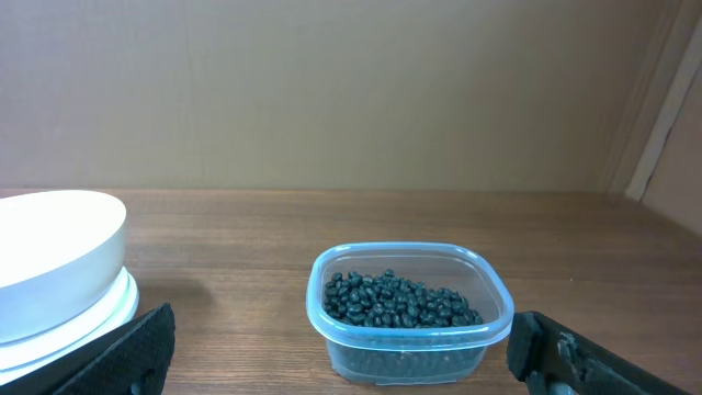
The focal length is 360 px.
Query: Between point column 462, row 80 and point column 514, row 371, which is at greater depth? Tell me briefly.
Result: Point column 462, row 80 sits farther back.
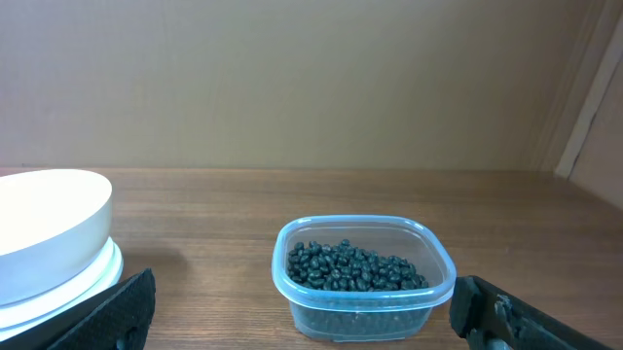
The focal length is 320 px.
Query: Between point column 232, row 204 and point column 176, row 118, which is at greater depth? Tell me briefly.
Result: Point column 176, row 118 sits farther back.
